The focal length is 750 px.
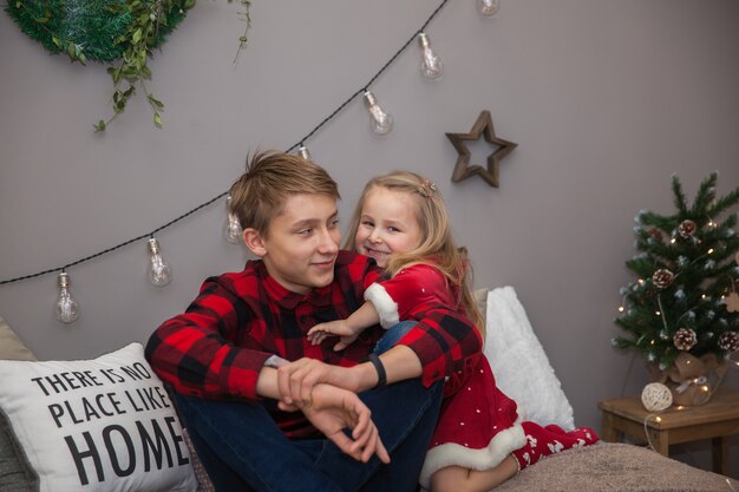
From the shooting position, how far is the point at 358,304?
1776mm

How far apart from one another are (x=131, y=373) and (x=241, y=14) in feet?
3.80

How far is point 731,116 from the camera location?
3.22 meters

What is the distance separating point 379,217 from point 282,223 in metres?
0.41

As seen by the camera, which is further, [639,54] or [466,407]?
[639,54]

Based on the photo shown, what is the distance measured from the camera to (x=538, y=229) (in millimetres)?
2838

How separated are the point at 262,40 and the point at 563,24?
1.20 m

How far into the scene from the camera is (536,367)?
7.90 feet

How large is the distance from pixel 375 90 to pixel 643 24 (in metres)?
1.25

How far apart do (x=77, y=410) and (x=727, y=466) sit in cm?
238

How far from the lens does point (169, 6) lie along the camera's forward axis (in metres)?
2.16

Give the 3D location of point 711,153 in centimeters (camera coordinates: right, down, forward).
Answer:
(144, -39, 319)

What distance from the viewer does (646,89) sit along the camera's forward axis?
9.98 feet

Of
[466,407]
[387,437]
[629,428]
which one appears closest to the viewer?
[387,437]

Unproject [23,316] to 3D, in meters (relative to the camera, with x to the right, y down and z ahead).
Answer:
(-0.96, 0.20, 2.10)

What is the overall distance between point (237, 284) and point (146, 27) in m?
0.89

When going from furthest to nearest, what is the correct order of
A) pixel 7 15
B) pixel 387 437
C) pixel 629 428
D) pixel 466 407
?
1. pixel 629 428
2. pixel 7 15
3. pixel 466 407
4. pixel 387 437

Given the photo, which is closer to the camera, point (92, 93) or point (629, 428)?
point (92, 93)

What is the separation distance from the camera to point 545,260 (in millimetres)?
2861

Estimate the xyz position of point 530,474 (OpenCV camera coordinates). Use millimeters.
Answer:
(365, 519, 1709)

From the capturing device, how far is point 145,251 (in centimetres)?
223

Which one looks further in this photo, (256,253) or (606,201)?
(606,201)

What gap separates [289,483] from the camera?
51.6 inches
